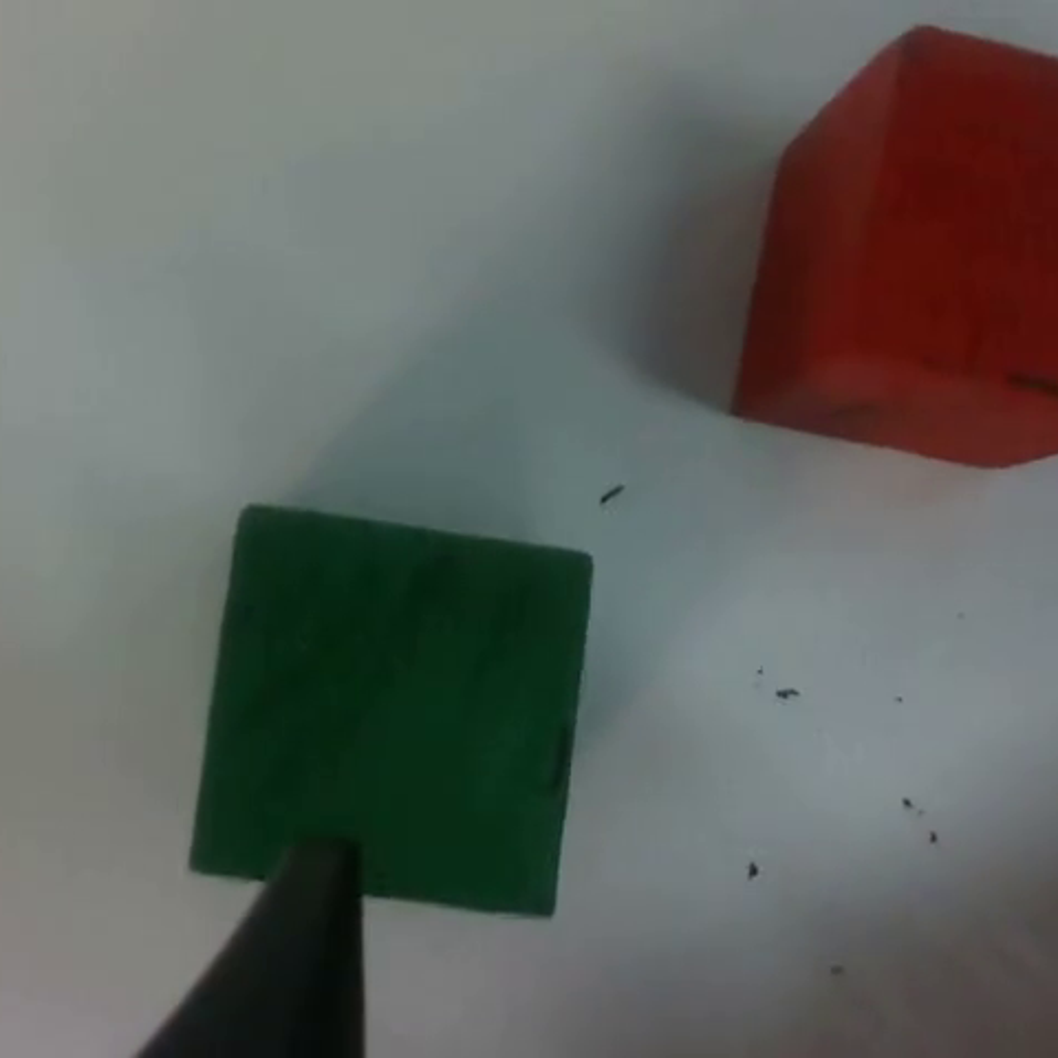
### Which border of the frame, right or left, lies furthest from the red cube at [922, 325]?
left

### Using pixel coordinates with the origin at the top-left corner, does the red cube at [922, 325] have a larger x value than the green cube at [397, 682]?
yes

